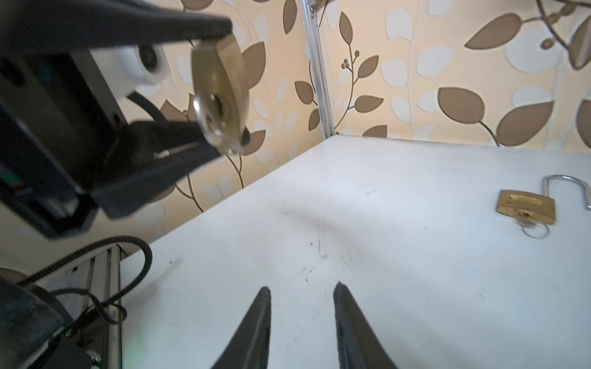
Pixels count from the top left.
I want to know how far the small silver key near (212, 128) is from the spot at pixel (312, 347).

231 millimetres

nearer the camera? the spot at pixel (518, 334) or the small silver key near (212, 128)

the small silver key near (212, 128)

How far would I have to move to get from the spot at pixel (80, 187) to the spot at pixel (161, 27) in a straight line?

71 millimetres

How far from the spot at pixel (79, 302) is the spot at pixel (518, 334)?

593 millimetres

